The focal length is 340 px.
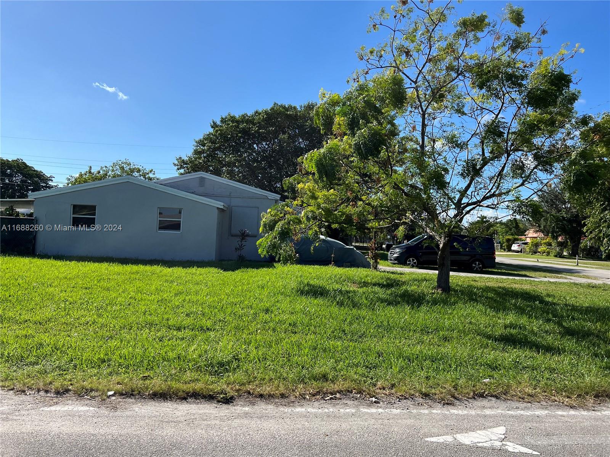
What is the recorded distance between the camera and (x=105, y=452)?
2.58 m

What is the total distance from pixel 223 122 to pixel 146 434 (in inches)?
1143

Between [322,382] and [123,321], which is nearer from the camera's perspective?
[322,382]

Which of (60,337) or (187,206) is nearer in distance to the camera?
(60,337)

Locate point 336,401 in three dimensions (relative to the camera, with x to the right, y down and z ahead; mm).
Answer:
(319, 1762, 3494)

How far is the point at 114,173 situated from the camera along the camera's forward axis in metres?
35.8

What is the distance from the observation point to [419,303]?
7.28 metres

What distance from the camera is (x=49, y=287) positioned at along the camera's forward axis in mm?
7266

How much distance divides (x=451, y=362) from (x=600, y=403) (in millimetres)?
1515

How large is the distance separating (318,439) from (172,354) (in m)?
2.26

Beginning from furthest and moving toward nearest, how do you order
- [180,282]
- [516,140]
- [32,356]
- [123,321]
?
[180,282] > [516,140] > [123,321] > [32,356]

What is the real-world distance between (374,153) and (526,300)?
537 cm

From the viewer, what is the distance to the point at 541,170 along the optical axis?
23.6ft

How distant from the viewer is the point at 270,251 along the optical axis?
8102 millimetres

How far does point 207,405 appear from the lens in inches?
132

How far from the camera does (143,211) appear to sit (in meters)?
13.8

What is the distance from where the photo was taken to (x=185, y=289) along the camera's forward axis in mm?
7715

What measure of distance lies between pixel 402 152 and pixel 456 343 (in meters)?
4.62

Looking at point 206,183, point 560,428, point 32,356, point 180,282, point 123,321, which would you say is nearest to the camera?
point 560,428

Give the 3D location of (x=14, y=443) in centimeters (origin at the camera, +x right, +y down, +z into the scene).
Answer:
(-225, 167, 267)

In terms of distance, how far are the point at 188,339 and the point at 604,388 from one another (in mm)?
5182

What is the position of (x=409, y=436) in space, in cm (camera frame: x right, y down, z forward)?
(89, 177, 292)

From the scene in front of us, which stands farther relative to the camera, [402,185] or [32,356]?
[402,185]
